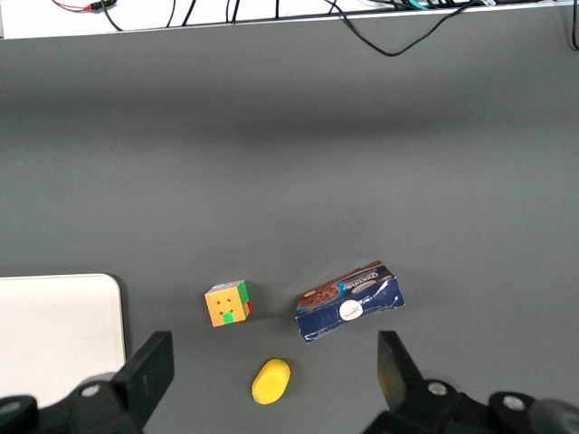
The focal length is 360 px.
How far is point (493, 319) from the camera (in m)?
0.621
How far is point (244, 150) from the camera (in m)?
0.615
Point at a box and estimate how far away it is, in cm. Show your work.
Position in the image: (368, 289)
Edge pixels: (297, 319), (396, 280)
Apparent size = √((396 − 297)² + (319 − 280)²) = 106 px
Real size ≈ 15.3 cm
Depth = focal length × real size / apparent size = 360 × 15.3 / 106 = 52.0 cm
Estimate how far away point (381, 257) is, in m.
0.619
